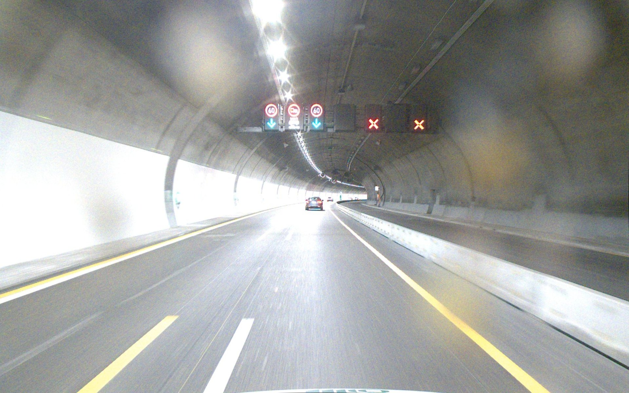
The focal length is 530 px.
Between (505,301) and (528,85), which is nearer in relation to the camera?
(505,301)

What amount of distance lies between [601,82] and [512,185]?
1127 centimetres

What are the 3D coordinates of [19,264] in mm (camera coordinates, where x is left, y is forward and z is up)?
(6329, 11137, -1427)

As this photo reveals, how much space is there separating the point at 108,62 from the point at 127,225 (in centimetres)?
632

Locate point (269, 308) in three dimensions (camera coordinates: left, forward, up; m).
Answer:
(0.67, 7.12, -1.48)

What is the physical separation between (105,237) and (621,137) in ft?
54.8

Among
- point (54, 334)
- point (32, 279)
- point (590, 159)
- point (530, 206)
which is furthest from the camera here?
point (530, 206)

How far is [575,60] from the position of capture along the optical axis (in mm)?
16951

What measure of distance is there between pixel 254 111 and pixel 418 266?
22189mm

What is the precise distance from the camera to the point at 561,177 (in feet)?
72.4

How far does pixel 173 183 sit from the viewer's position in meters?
24.6

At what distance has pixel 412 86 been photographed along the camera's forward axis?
29.9 m

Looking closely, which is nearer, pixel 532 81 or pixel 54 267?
pixel 54 267

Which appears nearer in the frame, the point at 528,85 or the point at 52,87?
the point at 52,87

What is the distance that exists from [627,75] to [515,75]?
557 centimetres

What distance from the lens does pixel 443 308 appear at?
7175 millimetres

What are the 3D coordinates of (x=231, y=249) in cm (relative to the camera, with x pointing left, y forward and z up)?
(244, 1470, -149)

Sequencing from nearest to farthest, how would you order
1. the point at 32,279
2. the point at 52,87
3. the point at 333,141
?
the point at 32,279 → the point at 52,87 → the point at 333,141

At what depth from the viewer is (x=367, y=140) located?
58.8m

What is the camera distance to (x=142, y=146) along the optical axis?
19.2m

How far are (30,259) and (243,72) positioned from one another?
13.6 m

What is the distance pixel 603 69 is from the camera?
1615 centimetres

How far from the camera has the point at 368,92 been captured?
34957mm
